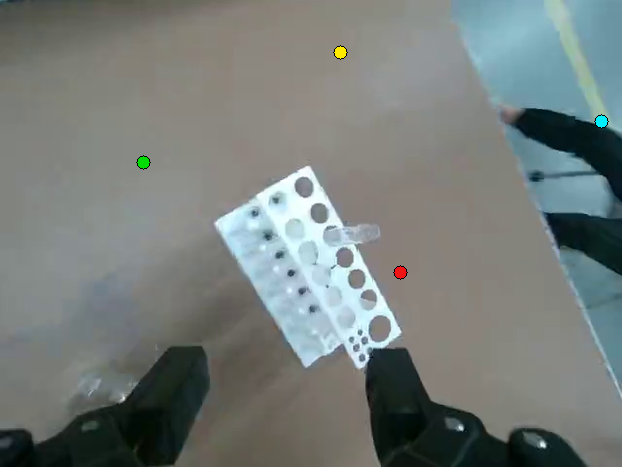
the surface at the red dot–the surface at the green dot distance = 0.380 metres
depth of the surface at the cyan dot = 2.355 metres
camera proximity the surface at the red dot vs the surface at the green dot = the surface at the green dot
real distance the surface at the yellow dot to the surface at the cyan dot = 2.570 metres
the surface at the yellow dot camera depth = 0.554 metres
